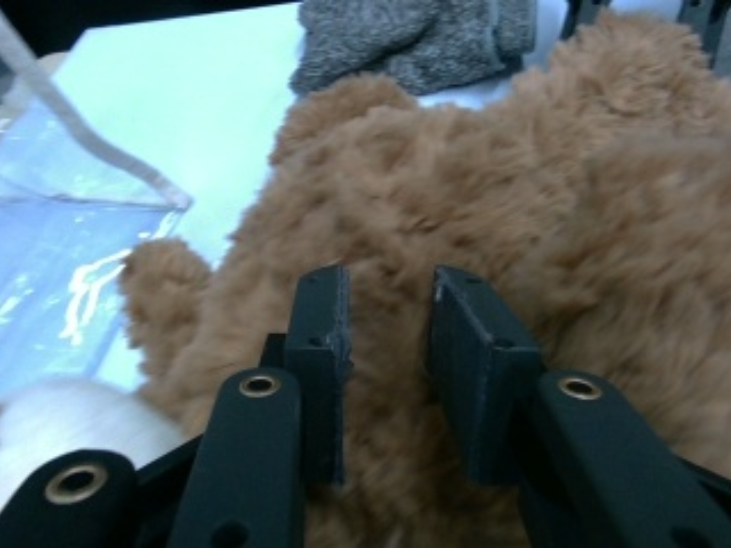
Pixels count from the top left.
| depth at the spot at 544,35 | 31 cm |
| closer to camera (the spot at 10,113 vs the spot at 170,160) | The spot at 170,160 |
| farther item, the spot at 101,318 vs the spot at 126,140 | The spot at 126,140 |
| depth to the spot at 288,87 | 35 cm |
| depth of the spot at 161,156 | 34 cm |
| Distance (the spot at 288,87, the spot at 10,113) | 25 cm |
